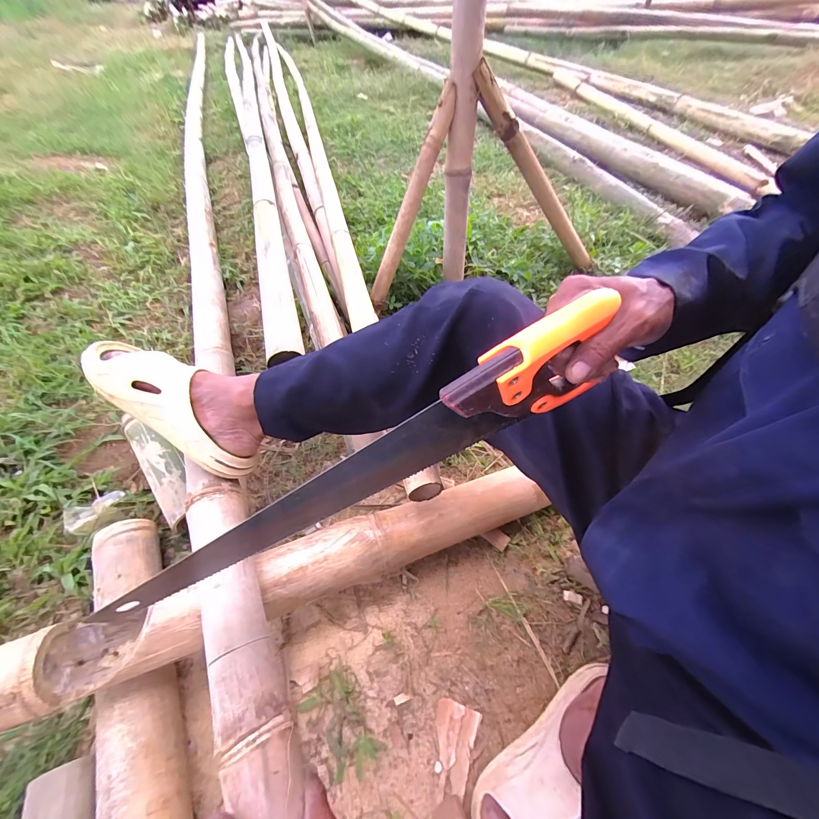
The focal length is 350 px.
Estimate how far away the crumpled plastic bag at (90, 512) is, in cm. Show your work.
Opposite edges: (62, 518), (125, 495)
True span ≈ 12.4 cm
Span in pixels = √((125 − 62)² + (518 − 495)²) = 67 px
Depth = focal length × true span ÷ span in pixels = 350 × 12.4 ÷ 67 = 64.8 cm
